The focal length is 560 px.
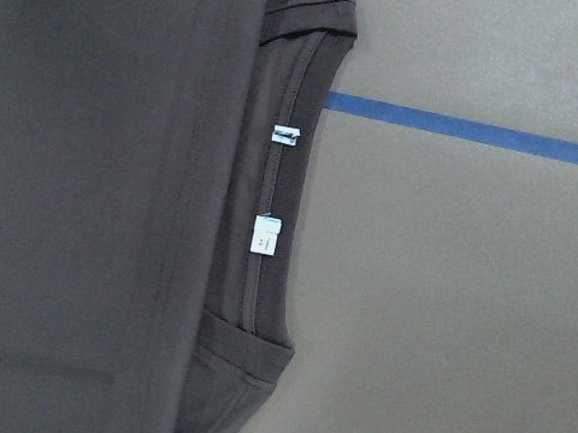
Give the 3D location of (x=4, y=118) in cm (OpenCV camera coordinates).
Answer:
(-16.4, -5.7, 31.7)

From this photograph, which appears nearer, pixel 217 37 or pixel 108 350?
pixel 108 350

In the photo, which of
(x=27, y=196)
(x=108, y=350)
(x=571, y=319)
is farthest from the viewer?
(x=27, y=196)

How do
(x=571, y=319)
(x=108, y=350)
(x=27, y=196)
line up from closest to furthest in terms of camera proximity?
(x=571, y=319) < (x=108, y=350) < (x=27, y=196)

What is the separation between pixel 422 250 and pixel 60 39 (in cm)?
23.6

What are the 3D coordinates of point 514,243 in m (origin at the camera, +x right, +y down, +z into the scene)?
(0.107, 0.013, 0.267)

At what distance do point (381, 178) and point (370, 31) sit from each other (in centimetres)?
8.0

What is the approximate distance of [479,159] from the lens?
0.277 meters

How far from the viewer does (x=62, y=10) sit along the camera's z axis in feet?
1.073

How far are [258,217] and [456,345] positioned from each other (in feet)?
0.375

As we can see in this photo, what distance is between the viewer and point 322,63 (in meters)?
0.295

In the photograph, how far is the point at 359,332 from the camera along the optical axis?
10.55 inches

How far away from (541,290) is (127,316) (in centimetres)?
20.2

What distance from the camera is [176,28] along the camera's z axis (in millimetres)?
314

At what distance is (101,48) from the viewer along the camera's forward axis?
318mm

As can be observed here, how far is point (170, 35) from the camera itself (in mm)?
314

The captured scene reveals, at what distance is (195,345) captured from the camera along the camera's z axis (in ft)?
0.903

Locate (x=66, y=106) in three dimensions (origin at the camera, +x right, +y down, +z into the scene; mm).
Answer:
(-126, -62, 313)

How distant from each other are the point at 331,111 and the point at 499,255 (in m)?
0.110

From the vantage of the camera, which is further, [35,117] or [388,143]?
[35,117]

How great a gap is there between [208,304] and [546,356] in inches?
6.31

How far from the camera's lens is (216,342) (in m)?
0.273

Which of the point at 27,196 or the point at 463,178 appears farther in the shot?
the point at 27,196
